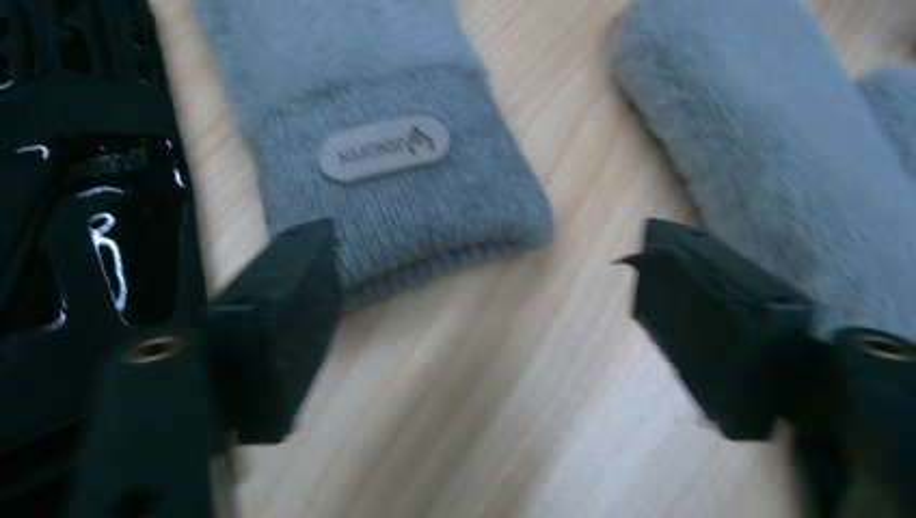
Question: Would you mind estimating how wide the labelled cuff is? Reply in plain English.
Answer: I'd say 8.1 cm.

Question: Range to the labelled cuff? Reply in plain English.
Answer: Maybe 13.9 cm.

